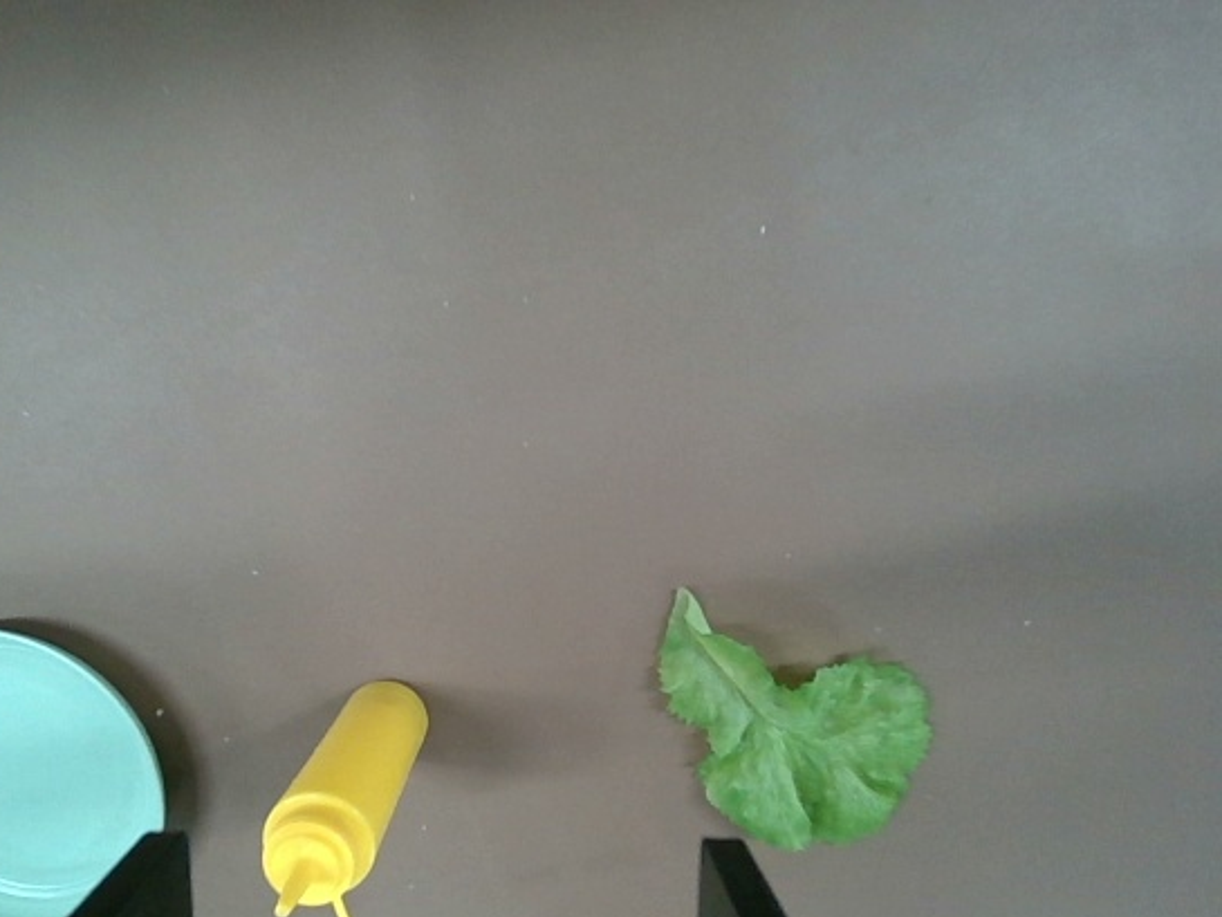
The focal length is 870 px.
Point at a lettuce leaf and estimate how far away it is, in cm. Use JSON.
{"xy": [810, 763], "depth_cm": 47.3}
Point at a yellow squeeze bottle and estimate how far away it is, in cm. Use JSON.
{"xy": [328, 823], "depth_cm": 35.2}
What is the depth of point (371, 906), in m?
0.524
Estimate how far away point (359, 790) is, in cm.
37.6
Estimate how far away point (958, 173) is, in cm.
40.7
